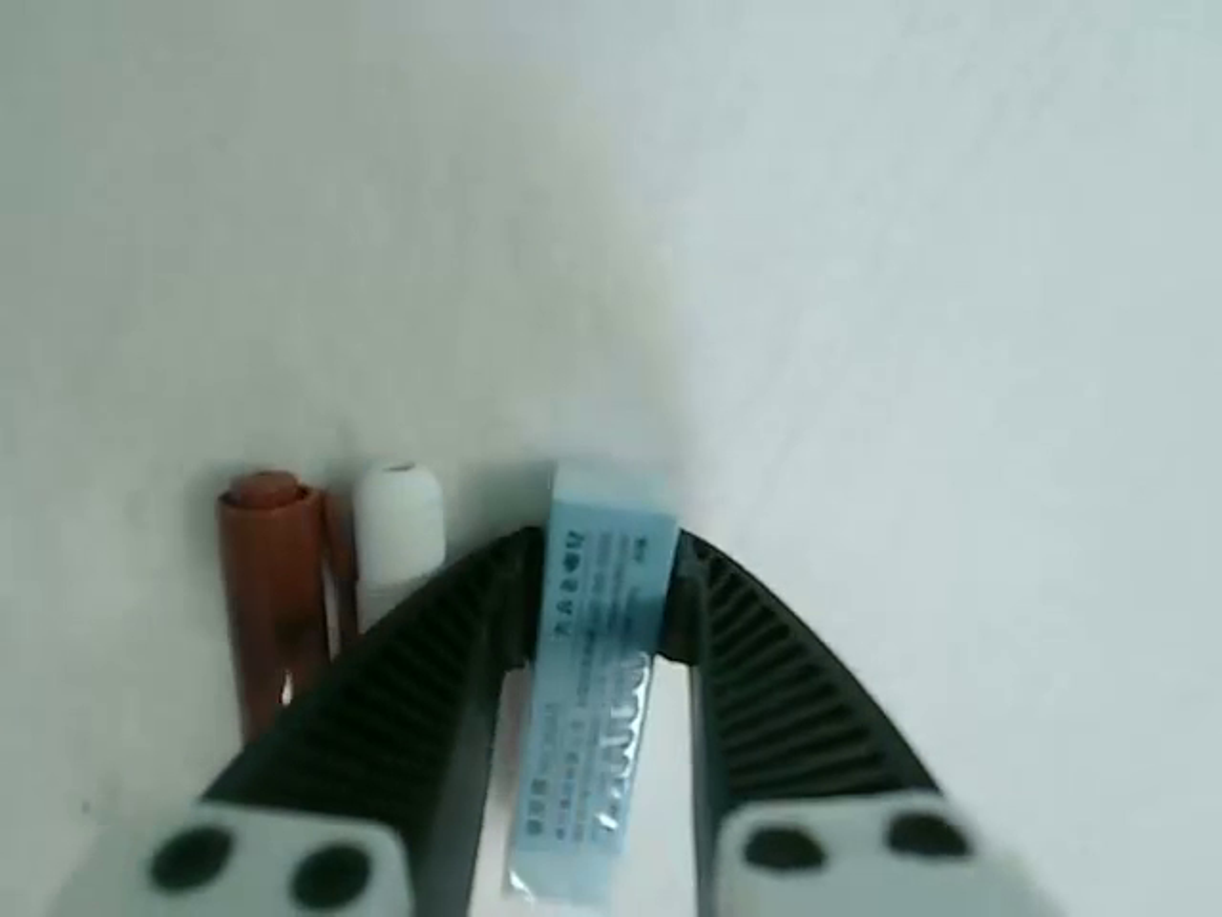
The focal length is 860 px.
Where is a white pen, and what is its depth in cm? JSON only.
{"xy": [396, 526], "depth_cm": 13.0}
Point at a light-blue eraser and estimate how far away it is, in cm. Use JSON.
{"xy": [608, 660], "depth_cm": 12.8}
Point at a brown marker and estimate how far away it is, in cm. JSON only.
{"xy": [268, 593], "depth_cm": 13.2}
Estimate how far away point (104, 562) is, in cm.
13.3
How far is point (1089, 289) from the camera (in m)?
0.15
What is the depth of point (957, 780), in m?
0.17
